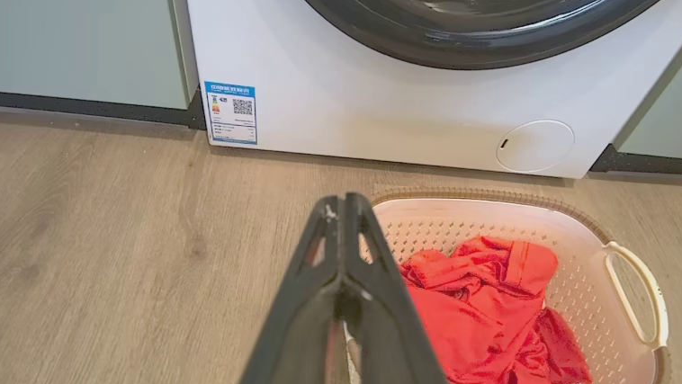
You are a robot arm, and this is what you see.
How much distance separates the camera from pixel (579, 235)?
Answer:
48.3cm
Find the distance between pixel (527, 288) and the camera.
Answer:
49.6cm
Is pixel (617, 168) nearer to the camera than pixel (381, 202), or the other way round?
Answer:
Pixel (381, 202)
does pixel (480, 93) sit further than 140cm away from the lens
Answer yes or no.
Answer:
No
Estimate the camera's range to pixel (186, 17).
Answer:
51.5cm
